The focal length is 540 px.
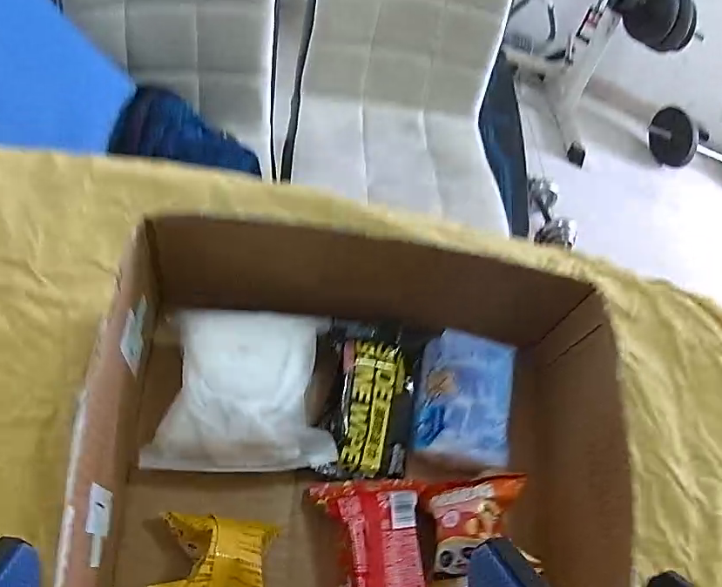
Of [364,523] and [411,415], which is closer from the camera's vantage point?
[364,523]

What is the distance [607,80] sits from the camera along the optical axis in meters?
2.176

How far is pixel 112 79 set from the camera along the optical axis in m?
0.758

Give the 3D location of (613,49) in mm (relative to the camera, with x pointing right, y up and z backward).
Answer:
(1160, 1109, -2015)

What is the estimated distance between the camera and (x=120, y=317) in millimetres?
294

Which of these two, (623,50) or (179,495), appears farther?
(623,50)

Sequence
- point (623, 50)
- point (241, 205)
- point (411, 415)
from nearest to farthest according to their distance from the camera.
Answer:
1. point (411, 415)
2. point (241, 205)
3. point (623, 50)

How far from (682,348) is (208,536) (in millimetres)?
522

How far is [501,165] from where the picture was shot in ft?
5.012

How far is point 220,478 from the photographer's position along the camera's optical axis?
0.338m

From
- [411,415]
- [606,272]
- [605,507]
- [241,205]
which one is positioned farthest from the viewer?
[606,272]

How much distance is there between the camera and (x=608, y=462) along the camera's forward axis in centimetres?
32.5

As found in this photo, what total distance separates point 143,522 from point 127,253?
0.586ft

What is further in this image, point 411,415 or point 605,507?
point 411,415

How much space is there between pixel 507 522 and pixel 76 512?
0.305 meters

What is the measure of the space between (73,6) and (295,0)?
1.212 metres

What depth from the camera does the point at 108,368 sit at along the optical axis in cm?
28.0

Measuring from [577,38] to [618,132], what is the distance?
485mm

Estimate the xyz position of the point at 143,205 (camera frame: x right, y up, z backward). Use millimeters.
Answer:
(-191, 84, -447)

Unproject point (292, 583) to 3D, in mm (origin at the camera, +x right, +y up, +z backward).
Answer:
(-40, -192, -314)

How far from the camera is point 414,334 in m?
0.416

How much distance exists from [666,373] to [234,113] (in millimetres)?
815

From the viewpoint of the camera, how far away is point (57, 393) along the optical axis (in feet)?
1.115
